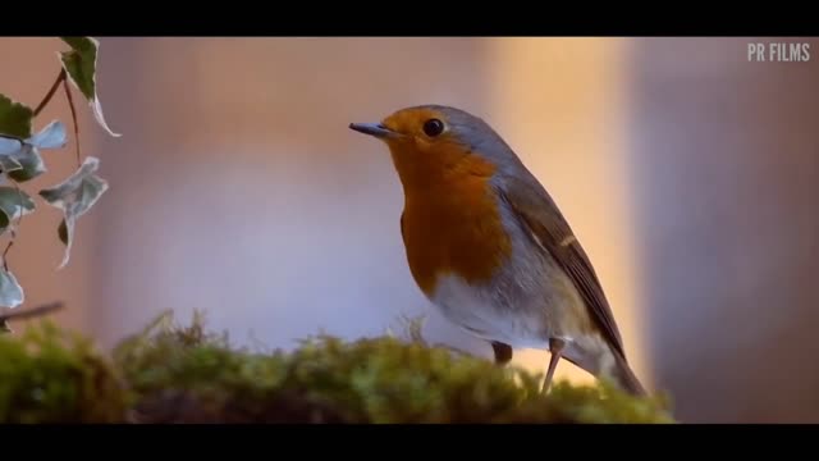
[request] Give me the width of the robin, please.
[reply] roughly 52 millimetres
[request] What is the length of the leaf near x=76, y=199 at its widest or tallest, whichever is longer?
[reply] roughly 35 millimetres
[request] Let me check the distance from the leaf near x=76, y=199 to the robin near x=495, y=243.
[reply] roughly 135 millimetres
